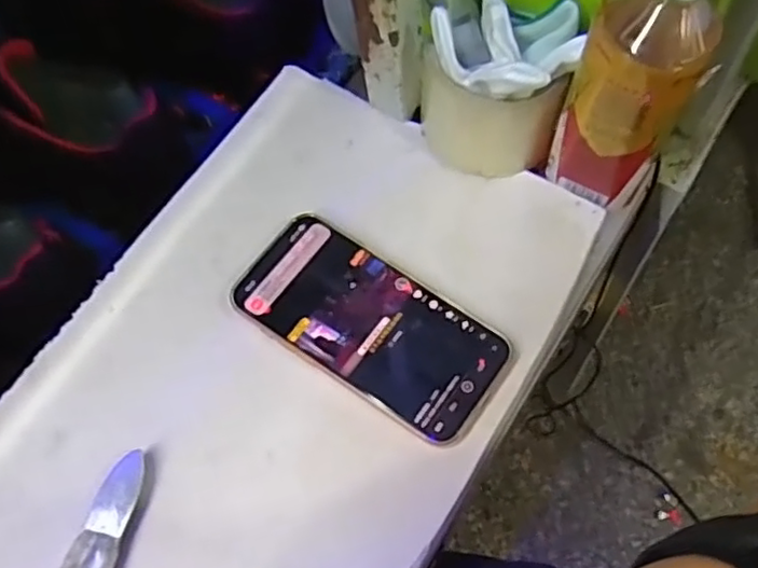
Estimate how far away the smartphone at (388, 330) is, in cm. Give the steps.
Opposite edges: (263, 253), (483, 399)
Actual span across the line of sight ≈ 16.2 cm
Span in pixels = sqrt((483 - 263)^2 + (399 - 253)^2) = 264 px
Focal length ≈ 680 px
Distance from the camera = focal length * actual span / span in pixels = 680 * 16.2 / 264 = 41.7 cm
